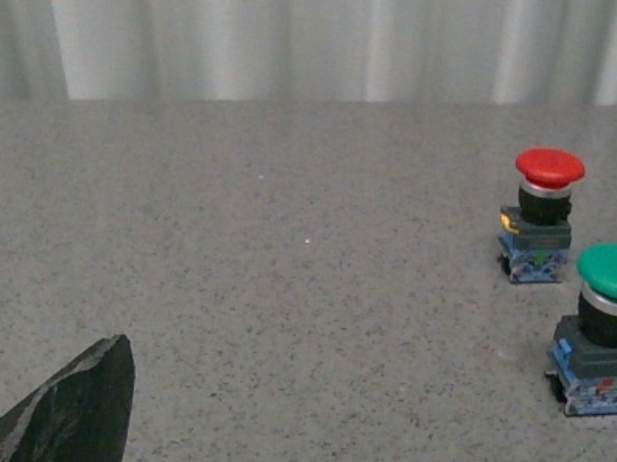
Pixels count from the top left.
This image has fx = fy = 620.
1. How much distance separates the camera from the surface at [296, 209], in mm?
That's 455 mm.
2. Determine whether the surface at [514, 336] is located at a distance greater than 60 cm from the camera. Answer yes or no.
no
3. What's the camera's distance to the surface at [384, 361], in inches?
12.5 in, roughly.
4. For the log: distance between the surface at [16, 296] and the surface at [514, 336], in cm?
Around 28.4 cm, point to point.
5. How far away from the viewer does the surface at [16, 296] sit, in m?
I'd say 0.366 m.
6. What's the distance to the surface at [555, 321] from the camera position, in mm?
It's about 345 mm away.
